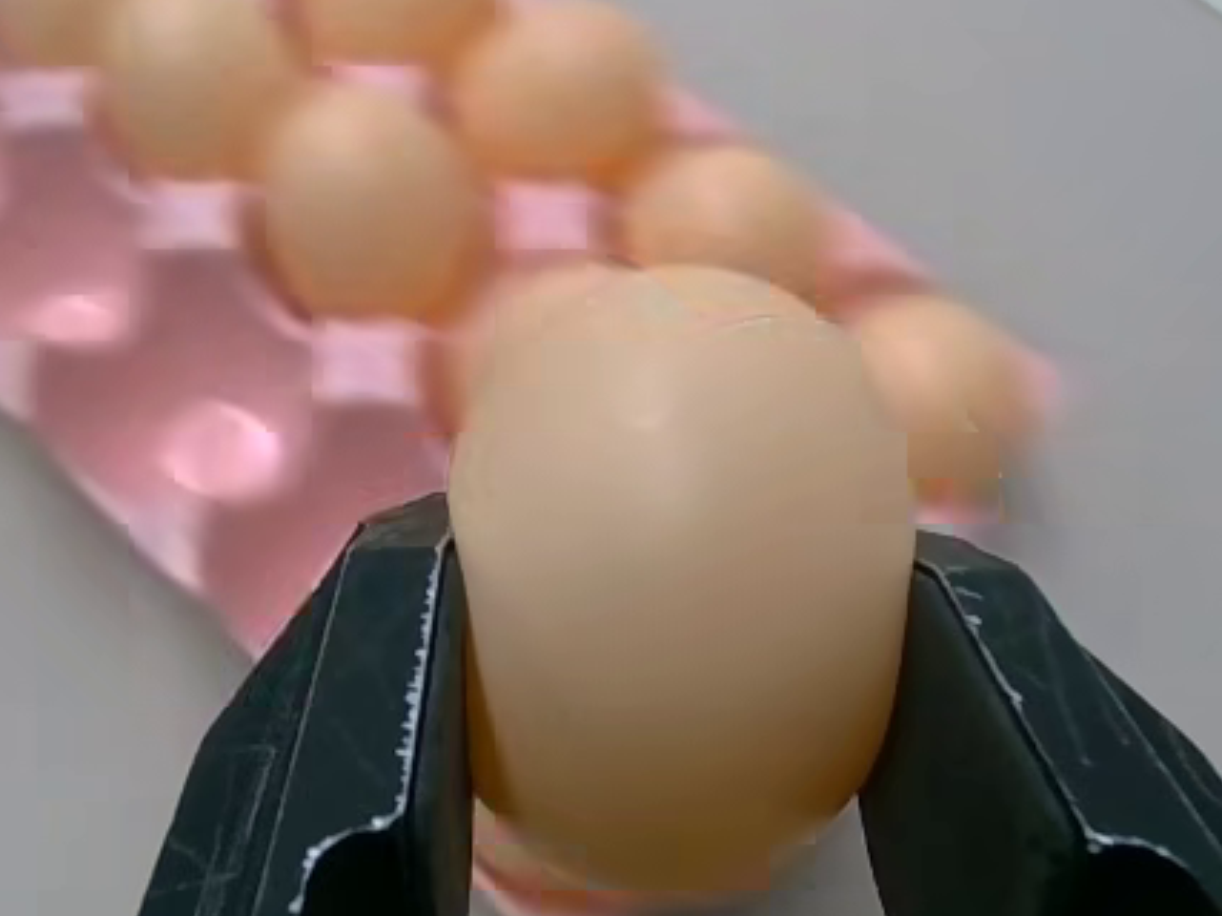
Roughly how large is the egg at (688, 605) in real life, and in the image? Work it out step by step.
Real size ≈ 4.8 cm
Edge pixels: (661, 271), (713, 892)
Size in pixels = √((713 - 661)² + (892 - 271)²) = 623 px
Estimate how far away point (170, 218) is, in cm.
20.8
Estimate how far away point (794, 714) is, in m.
0.077
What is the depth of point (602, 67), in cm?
22.5
